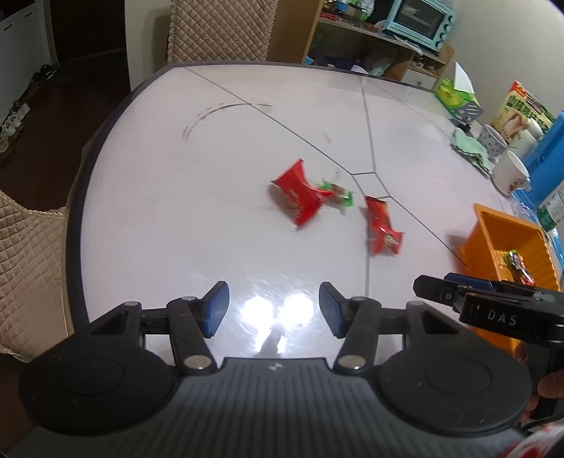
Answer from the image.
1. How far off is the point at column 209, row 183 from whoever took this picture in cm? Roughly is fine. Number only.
29
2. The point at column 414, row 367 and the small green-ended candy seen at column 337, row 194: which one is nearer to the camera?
point at column 414, row 367
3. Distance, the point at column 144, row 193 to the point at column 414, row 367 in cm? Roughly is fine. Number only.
29
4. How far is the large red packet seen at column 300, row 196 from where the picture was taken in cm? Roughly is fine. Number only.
27
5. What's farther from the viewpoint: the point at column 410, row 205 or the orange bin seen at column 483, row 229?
point at column 410, row 205
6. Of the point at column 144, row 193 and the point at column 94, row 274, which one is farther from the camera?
point at column 144, row 193
